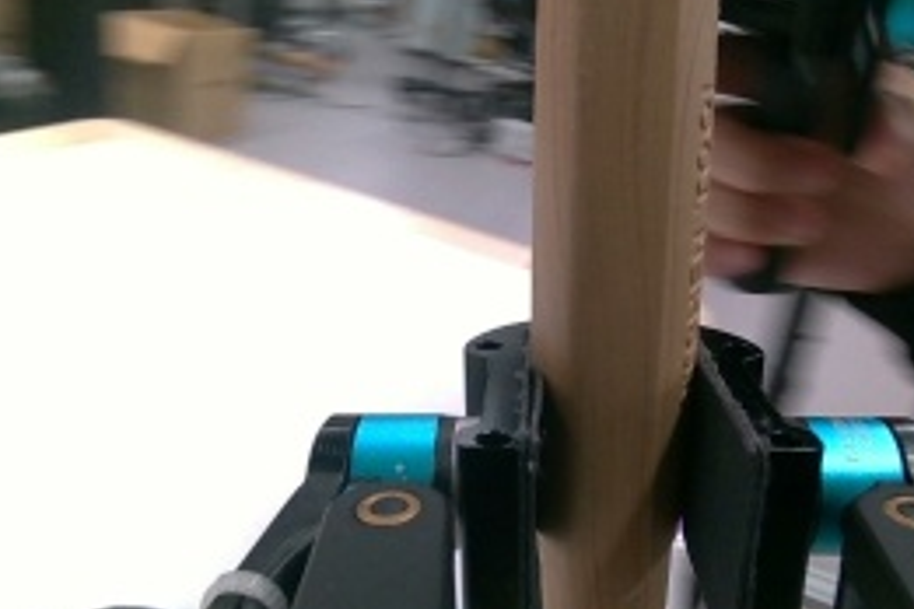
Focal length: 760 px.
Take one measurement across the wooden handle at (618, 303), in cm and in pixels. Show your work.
True size ≈ 1.9 cm
Opposite edges: (535, 300), (699, 306)
Apparent size = sqrt((699 - 535)^2 + (306 - 300)^2) = 164 px
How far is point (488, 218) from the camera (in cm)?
255.1
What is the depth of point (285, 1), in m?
3.69
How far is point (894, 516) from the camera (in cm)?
7.1
